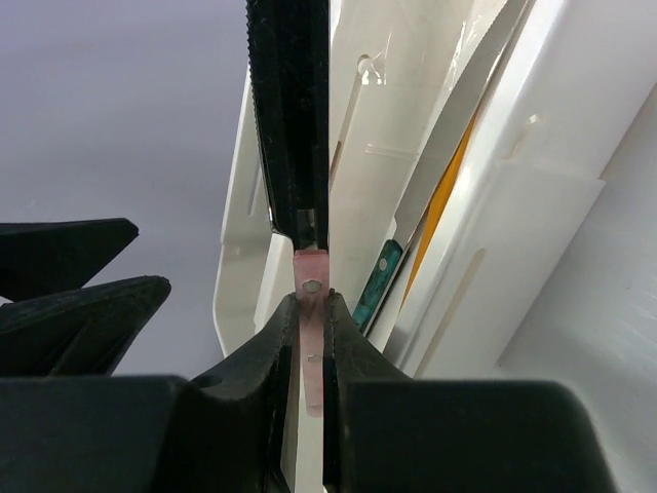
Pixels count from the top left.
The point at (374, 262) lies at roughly 22.0 cm from the camera.
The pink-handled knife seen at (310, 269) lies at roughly 12.5 cm from the camera.
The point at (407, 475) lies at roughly 2.9 cm from the camera.
